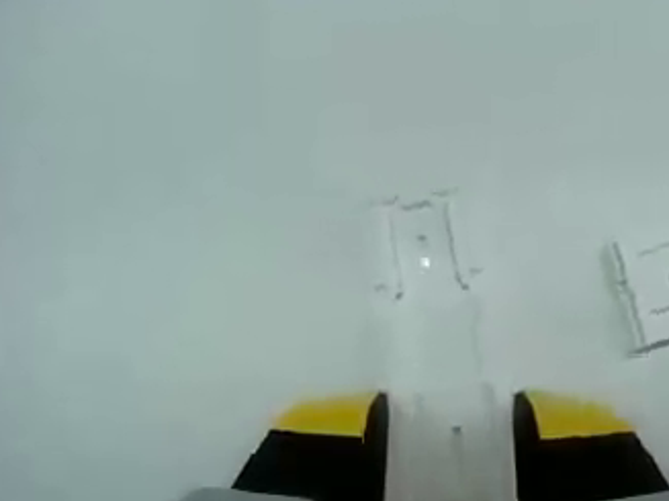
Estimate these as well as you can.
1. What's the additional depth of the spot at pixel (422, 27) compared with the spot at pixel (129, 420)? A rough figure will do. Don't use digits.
twenty-six millimetres
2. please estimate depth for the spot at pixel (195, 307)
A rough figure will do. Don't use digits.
one hundred forty-three millimetres
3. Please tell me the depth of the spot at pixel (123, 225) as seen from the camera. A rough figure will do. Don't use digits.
one hundred sixty-three millimetres
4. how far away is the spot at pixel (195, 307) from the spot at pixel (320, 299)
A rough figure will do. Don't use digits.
forty-six millimetres
